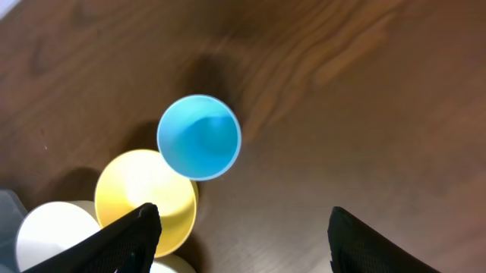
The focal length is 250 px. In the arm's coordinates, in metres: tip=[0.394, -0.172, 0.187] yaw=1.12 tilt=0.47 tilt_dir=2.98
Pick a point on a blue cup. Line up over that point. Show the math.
Blue cup: pixel (199, 136)
Spot straight below the gripper: (265, 168)
Error right in the picture ~ -0.079 m
Error up in the picture ~ 0.036 m
Picture right, in the arm's axes = (cos(yaw), sin(yaw)) = (cos(1.12), sin(1.12)) = (0.436, 0.900)
Picture up, in the arm's axes = (-sin(yaw), cos(yaw)) = (-0.900, 0.436)
Move = error right * picture right + error up * picture up = -0.079 * (0.436, 0.900) + 0.036 * (-0.900, 0.436) = (-0.067, -0.055) m
Target = tip + move = (0.394, -0.172) + (-0.067, -0.055) = (0.327, -0.227) m
Distance to move = sqrt((-0.067)**2 + (-0.055)**2) = 0.087 m
Lined up before moving (within 0.02 m)? 0.087 >= 0.02, so no
